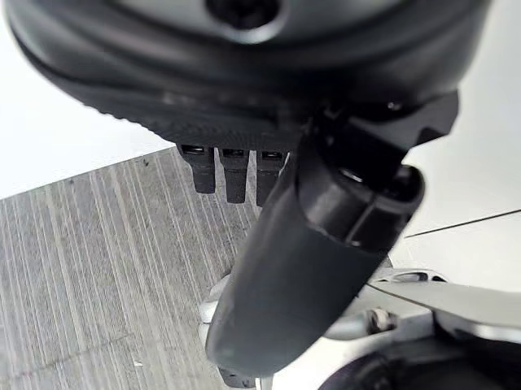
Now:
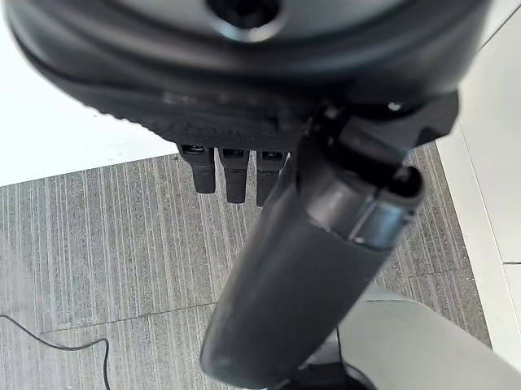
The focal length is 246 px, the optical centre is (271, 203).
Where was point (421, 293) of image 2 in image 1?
hidden
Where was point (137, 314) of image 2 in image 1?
[42, 362]
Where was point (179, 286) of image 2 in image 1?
[86, 323]
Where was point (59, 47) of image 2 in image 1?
on the gripper
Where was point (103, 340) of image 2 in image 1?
out of view
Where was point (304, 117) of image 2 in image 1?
on the gripper
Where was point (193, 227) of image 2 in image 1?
[96, 254]
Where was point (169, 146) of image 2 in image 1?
[59, 169]
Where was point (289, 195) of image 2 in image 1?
on the gripper
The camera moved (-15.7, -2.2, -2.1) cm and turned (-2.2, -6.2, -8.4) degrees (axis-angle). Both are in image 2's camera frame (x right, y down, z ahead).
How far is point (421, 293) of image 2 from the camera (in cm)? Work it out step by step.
Match in image 1: hidden, so can't triangulate
Estimated depth ≈ 61.0 cm
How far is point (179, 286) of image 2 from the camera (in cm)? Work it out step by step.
Match in image 1: (86, 323)
Lens distortion: small
Without the rotation = (86, 323) rotated by (2.2, 6.2, 8.4) degrees = (114, 280)
Shift in x = 114 - 179 = -65 px
Pixels from centre = 114 - 271 = -157 px
Depth = (focal length × move right - pixels from centre × move ahead) / shift = (246 × (-15.7) - (-157) × (-2.1)) / (-65) = (-3862.2 - 329.7) / (-65) = -4191.9 / (-65) = 64.5 cm
